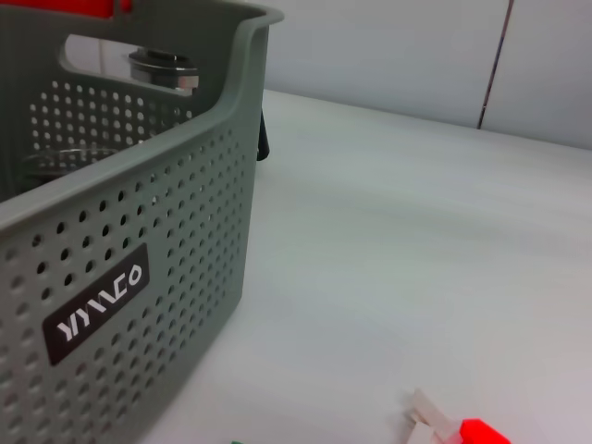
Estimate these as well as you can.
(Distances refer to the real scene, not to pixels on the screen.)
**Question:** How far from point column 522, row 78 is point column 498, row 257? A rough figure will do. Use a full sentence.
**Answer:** distance from point column 498, row 257 to point column 522, row 78 is roughly 40 cm

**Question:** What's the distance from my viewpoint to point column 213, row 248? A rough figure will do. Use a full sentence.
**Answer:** Seen from the camera, point column 213, row 248 lies at a depth of 30 cm.

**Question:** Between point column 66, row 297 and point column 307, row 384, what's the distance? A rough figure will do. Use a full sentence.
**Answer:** The distance separating point column 66, row 297 and point column 307, row 384 is roughly 17 cm.

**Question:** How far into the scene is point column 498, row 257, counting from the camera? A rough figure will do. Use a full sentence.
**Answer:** From the viewpoint of this photo, point column 498, row 257 is 48 cm away.

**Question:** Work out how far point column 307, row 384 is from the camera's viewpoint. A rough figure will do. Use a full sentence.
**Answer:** The range from the camera to point column 307, row 384 is 33 cm.

